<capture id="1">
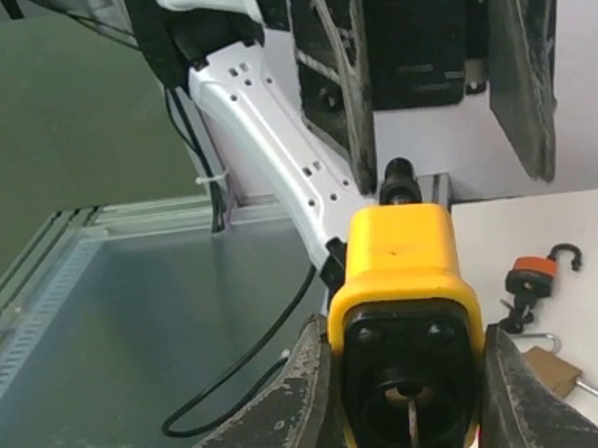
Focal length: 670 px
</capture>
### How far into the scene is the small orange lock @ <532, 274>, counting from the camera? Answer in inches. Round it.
25 in.

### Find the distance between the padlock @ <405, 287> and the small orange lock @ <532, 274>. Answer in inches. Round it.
22 in.

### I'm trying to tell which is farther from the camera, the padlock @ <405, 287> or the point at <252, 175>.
The point at <252, 175>.

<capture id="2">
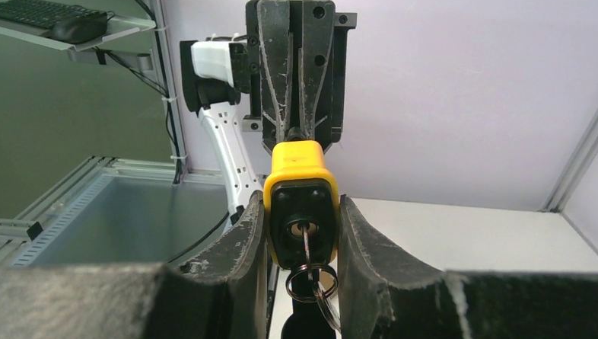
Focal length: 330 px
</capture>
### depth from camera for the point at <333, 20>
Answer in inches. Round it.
8 in.

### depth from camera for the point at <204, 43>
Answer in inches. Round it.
19 in.

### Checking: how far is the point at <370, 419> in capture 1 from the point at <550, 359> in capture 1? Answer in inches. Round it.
19 in.

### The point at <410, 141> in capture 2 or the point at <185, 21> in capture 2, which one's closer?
The point at <185, 21> in capture 2.

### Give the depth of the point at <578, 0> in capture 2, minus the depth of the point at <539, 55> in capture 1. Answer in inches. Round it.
17 in.

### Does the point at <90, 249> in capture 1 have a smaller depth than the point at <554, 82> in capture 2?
No.

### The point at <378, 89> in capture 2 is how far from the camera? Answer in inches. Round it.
30 in.

